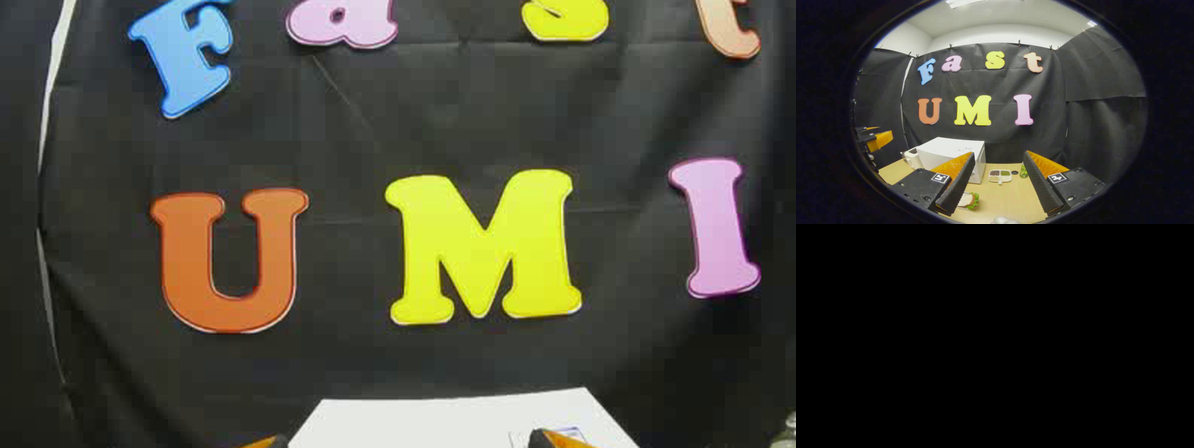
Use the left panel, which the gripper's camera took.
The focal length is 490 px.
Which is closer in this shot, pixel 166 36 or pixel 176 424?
pixel 176 424

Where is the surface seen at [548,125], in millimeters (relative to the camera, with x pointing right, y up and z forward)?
(291, 220, 889)

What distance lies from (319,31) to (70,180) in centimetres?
63.5

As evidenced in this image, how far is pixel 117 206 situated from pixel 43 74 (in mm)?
407

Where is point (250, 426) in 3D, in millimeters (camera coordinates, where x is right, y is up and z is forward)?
(-283, -432, 813)

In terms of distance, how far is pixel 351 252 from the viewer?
878 millimetres

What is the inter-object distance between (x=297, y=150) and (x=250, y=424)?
601 mm

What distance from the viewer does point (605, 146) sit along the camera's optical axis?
34.22 inches

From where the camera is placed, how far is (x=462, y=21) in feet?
3.010

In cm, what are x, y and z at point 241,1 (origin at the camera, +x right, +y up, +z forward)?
(-35.1, 55.8, 93.0)

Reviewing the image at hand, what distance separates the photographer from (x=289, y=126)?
2.968 ft

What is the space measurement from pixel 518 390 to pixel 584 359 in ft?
0.466

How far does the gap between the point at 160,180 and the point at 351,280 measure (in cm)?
43.9

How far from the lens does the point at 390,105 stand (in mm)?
903

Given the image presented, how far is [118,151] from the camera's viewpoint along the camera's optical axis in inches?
34.15

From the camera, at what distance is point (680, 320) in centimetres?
79.6

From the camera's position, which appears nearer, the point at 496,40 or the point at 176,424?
the point at 176,424

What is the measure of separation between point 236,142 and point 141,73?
1.017 ft

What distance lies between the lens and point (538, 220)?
34.49 inches

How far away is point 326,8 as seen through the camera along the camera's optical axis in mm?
930
